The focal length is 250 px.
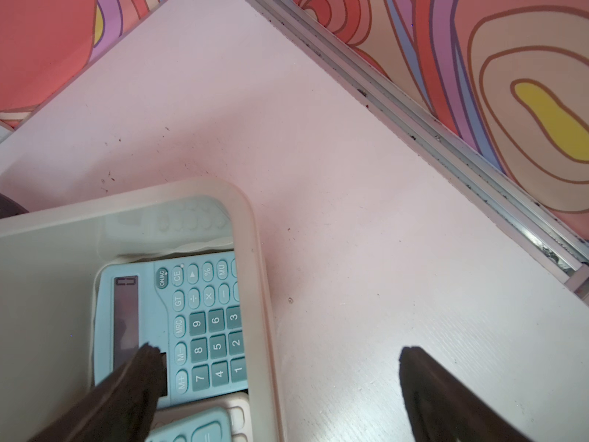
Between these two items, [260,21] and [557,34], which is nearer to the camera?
[557,34]

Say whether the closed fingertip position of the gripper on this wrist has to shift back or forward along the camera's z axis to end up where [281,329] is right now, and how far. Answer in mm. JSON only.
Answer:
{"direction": "forward", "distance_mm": 167}

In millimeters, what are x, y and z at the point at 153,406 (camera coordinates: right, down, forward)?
(-52, 63, 89)

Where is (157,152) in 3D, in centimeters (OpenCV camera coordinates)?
(-18.6, -8.6, 32.8)

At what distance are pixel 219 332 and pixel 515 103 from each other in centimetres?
34.5

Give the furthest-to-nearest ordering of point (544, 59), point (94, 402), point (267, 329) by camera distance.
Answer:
point (544, 59) > point (267, 329) > point (94, 402)

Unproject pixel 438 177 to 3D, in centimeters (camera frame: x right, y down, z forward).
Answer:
(15.8, -4.5, 27.9)

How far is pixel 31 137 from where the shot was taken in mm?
360

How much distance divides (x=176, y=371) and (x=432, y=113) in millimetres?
406

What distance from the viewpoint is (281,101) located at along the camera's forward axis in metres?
0.32

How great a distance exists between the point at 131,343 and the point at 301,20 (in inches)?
18.29

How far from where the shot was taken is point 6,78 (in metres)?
0.35

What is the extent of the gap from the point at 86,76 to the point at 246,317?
0.47 meters

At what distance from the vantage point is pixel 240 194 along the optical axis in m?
0.14

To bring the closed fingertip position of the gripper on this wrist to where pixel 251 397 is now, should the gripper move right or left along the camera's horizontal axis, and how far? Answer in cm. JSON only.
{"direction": "left", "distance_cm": 1.8}

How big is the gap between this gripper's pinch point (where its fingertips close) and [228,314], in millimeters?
146

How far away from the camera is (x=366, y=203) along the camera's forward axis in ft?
0.92

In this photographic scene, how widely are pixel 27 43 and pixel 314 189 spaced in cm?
46.2

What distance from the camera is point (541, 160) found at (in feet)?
0.86

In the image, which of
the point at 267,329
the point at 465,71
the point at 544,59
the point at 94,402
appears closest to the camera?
the point at 94,402

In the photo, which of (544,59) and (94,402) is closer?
(94,402)

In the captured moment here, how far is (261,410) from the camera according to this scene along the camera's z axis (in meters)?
0.12

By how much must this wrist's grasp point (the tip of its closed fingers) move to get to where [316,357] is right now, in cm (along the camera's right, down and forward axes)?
(2.5, 7.9, 15.7)

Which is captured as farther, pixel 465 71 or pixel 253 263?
pixel 465 71

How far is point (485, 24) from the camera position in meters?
0.22

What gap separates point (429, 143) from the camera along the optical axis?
1.029ft

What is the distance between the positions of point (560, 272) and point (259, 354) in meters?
0.33
